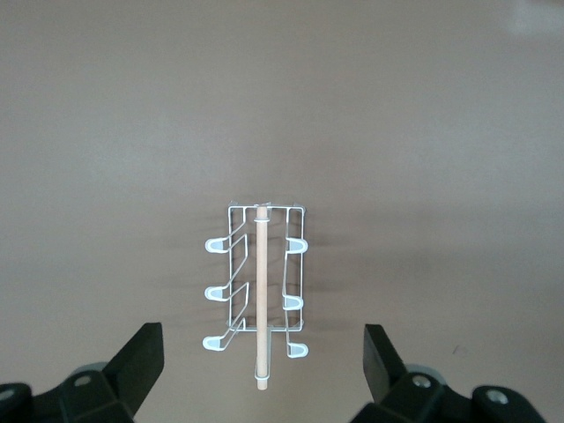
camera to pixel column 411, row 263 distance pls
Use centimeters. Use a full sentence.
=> The distance between the lens and pixel column 411, row 263 is 62.5 cm.
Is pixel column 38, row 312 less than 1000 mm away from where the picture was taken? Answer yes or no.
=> Yes.
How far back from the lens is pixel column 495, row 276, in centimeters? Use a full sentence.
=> From the viewpoint of this photo, pixel column 495, row 276 is 62.9 cm away.
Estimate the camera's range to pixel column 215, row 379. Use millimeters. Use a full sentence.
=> Pixel column 215, row 379 sits 644 mm from the camera.
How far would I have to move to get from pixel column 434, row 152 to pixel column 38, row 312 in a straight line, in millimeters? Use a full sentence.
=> Measured in 3D, the distance from pixel column 434, row 152 to pixel column 38, row 312 is 779 mm.
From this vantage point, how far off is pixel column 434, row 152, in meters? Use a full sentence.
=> In this image, the depth of pixel column 434, row 152 is roughly 0.606 m.
